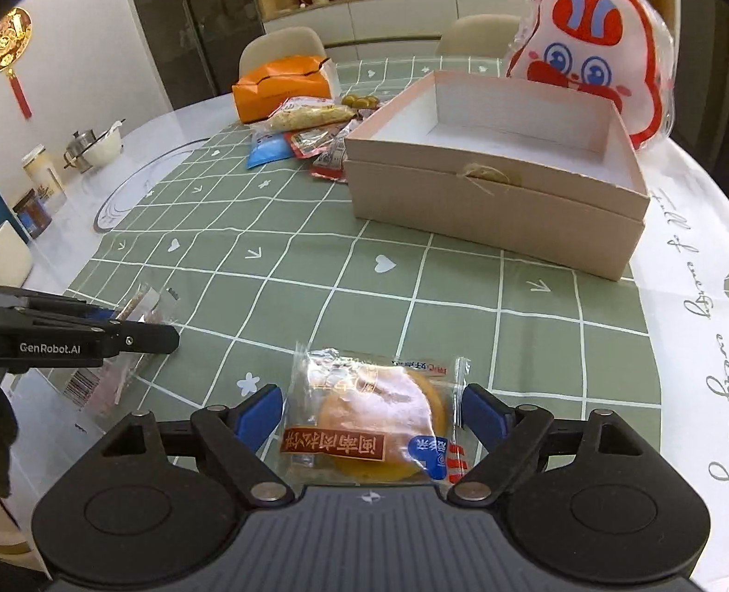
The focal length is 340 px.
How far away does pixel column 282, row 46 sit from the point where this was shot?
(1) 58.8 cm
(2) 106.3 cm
(2)
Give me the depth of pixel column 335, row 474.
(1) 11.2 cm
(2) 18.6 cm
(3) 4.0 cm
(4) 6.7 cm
(1)
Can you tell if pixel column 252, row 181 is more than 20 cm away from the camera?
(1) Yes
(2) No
(1)
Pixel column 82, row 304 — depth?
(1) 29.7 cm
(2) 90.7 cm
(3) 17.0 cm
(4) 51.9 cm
(3)
